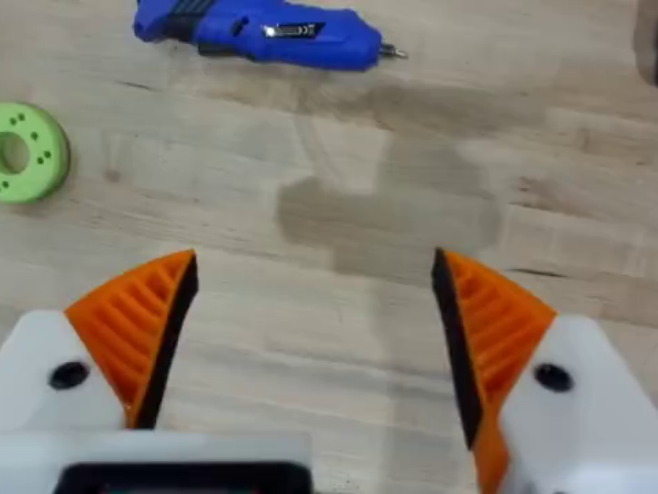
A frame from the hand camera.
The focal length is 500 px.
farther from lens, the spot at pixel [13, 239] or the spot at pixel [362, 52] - The spot at pixel [13, 239]
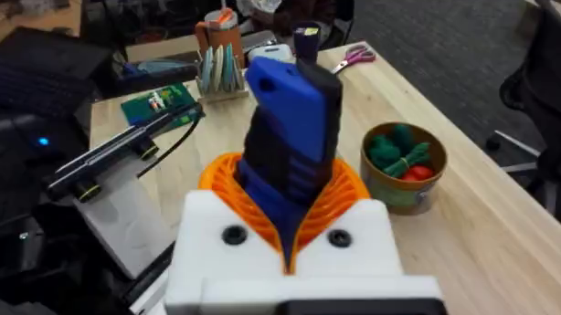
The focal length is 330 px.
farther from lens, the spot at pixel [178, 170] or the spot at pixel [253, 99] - The spot at pixel [253, 99]
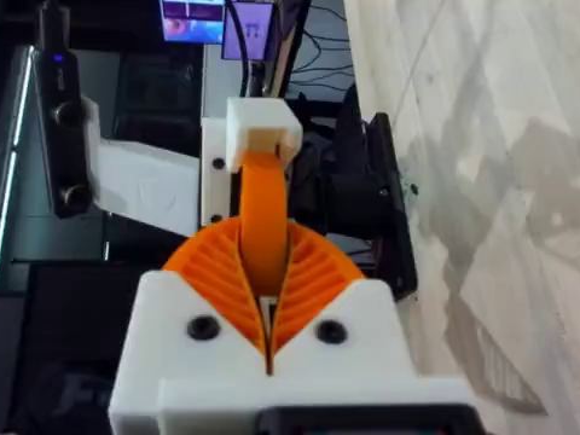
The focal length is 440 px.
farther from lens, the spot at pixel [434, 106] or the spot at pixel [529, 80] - The spot at pixel [434, 106]
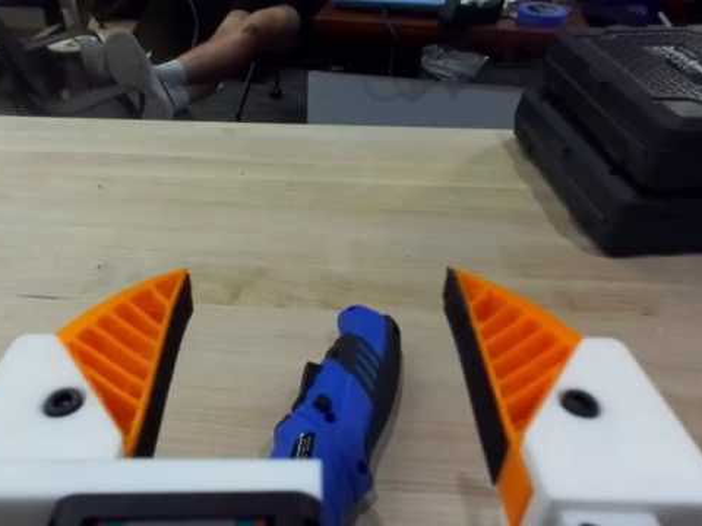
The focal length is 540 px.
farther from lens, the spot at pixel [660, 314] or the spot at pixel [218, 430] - The spot at pixel [660, 314]
